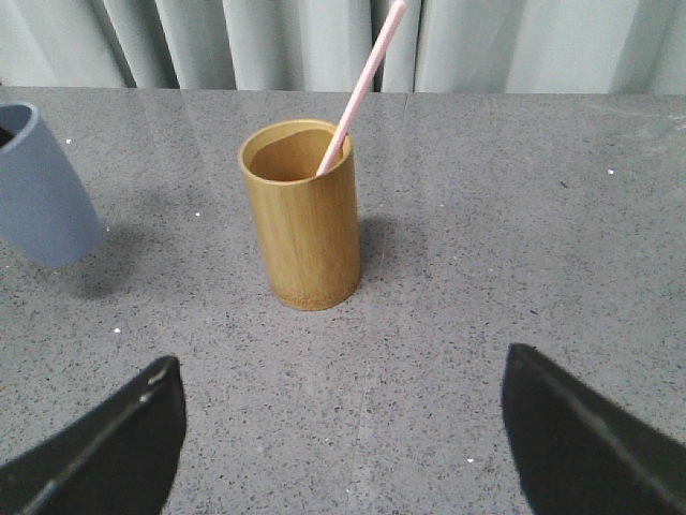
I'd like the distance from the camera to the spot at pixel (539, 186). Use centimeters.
About 52.4 cm.

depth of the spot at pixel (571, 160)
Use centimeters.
About 55.1 cm.

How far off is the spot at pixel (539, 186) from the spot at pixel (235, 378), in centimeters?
About 34.4 cm.

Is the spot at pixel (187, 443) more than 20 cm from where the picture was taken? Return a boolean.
True

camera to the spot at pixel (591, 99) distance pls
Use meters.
About 0.636 m.

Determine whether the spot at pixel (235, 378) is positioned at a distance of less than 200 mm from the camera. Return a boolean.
False

